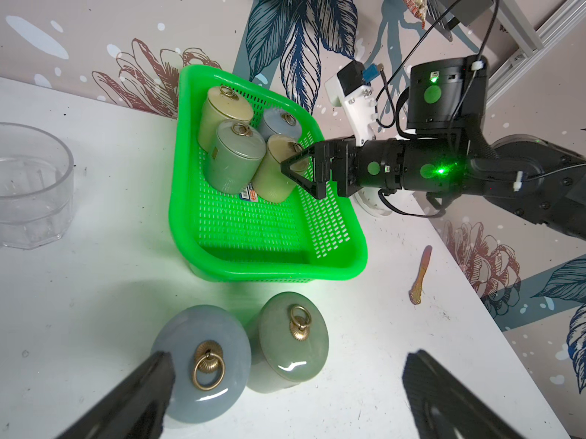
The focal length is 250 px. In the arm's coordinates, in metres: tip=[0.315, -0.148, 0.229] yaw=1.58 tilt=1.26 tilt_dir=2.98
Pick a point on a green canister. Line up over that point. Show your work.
Green canister: at (288, 337)
Spot straight below the gripper: (206, 411)
Offset right in the picture ≈ 0.064 m
Offset up in the picture ≈ 0.056 m
Picture right, in the arm's axes = (cos(yaw), sin(yaw)) = (cos(1.58), sin(1.58)) = (-0.009, 1.000)
Picture up, in the arm's axes = (-sin(yaw), cos(yaw)) = (-1.000, -0.009)
Move = offset right · picture right + offset up · picture up = 0.064 · (-0.009, 1.000) + 0.056 · (-1.000, -0.009) = (-0.057, 0.063) m
Goal = tip + move = (0.315, -0.148) + (-0.057, 0.063) = (0.258, -0.085) m
Length of the move = √((-0.057)² + 0.063²) = 0.085 m
Lined up before the move (within 0.02 m)? 0.085 ≥ 0.02, so no
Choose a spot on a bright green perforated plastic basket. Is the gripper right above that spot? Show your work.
Bright green perforated plastic basket: at (296, 240)
Spot straight below the gripper: (206, 411)
Offset right in the picture ≈ 0.121 m
Offset up in the picture ≈ 0.244 m
Picture right, in the arm's axes = (cos(yaw), sin(yaw)) = (cos(1.58), sin(1.58)) = (-0.009, 1.000)
Picture up, in the arm's axes = (-sin(yaw), cos(yaw)) = (-1.000, -0.009)
Move = offset right · picture right + offset up · picture up = 0.121 · (-0.009, 1.000) + 0.244 · (-1.000, -0.009) = (-0.245, 0.119) m
Goal = tip + move = (0.315, -0.148) + (-0.245, 0.119) = (0.070, -0.029) m
Length of the move = √((-0.245)² + 0.119²) = 0.272 m
Lined up (within 0.02 m)? 0.272 ≥ 0.02, so no
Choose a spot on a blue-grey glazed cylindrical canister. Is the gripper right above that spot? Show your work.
Blue-grey glazed cylindrical canister: at (204, 338)
Spot straight below the gripper: (206, 411)
Offset right in the picture ≈ -0.013 m
Offset up in the picture ≈ 0.043 m
Picture right, in the arm's axes = (cos(yaw), sin(yaw)) = (cos(1.58), sin(1.58)) = (-0.009, 1.000)
Picture up, in the arm's axes = (-sin(yaw), cos(yaw)) = (-1.000, -0.009)
Move = offset right · picture right + offset up · picture up = -0.013 · (-0.009, 1.000) + 0.043 · (-1.000, -0.009) = (-0.043, -0.013) m
Goal = tip + move = (0.315, -0.148) + (-0.043, -0.013) = (0.272, -0.161) m
Length of the move = √((-0.043)² + (-0.013)²) = 0.045 m
Lined up (within 0.02 m)? 0.045 ≥ 0.02, so no
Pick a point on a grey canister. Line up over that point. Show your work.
Grey canister: at (233, 160)
Spot straight below the gripper: (206, 411)
Offset right in the picture ≈ -0.021 m, after correcting for the viewing angle (in raw pixels, the point is right of the landing spot)
Offset up in the picture ≈ 0.280 m
Picture right, in the arm's axes = (cos(yaw), sin(yaw)) = (cos(1.58), sin(1.58)) = (-0.009, 1.000)
Picture up, in the arm's axes = (-sin(yaw), cos(yaw)) = (-1.000, -0.009)
Move = offset right · picture right + offset up · picture up = -0.021 · (-0.009, 1.000) + 0.280 · (-1.000, -0.009) = (-0.280, -0.024) m
Goal = tip + move = (0.315, -0.148) + (-0.280, -0.024) = (0.035, -0.172) m
Length of the move = √((-0.280)² + (-0.024)²) = 0.281 m
Lined up before the move (within 0.02 m)? 0.281 ≥ 0.02, so no
